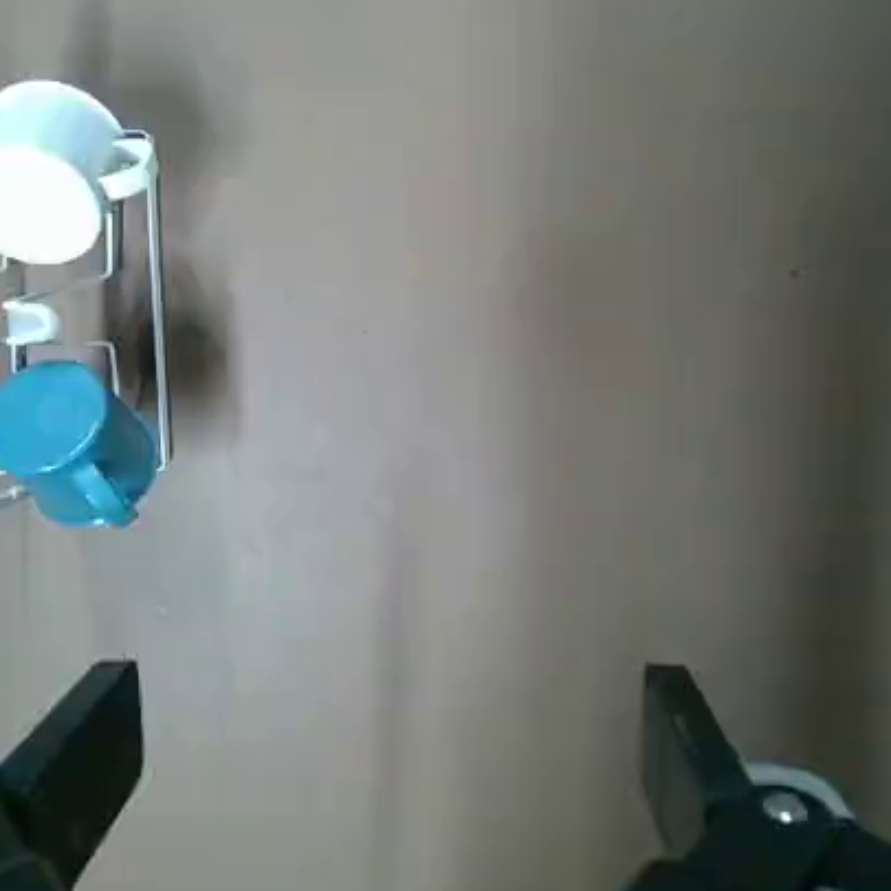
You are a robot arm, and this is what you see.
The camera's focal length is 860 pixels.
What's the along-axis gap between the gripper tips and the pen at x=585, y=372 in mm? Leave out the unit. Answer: pen not visible
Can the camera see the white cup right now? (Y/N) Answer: Y
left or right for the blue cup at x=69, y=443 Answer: left
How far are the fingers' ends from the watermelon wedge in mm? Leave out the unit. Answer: no watermelon wedge in view
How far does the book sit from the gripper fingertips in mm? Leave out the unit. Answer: book not found
